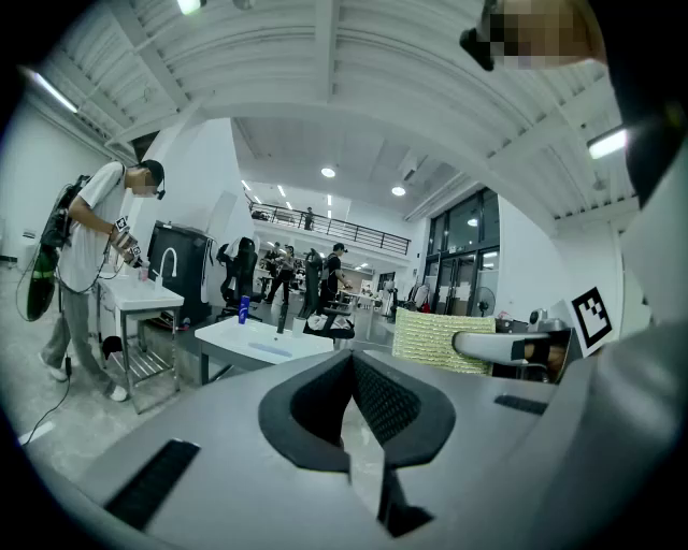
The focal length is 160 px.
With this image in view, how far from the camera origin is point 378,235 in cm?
684.0

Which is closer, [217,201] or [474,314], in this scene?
[217,201]

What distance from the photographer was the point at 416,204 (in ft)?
20.57

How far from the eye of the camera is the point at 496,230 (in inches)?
124.43

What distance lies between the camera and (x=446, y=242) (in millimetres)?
5119

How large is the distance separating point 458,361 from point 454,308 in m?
5.06

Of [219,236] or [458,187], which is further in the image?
[458,187]

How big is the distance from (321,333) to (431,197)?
587.4 centimetres

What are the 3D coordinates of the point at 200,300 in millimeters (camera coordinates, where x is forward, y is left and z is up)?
(1477, 1701, -314)

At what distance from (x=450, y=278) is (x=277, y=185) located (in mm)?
7535

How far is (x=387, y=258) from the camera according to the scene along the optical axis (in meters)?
6.80

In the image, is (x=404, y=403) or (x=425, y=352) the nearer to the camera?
(x=404, y=403)

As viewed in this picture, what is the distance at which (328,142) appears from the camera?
13.921 ft

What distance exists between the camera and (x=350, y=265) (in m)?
6.96

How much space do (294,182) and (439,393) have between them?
7.67m

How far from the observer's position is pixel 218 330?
719 millimetres

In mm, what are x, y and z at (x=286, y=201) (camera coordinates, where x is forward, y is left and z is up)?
(6410, 2653, 3101)

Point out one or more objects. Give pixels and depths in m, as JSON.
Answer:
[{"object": "sink table", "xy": [253, 339], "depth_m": 0.830}, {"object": "scrubber", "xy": [442, 342], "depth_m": 0.169}]
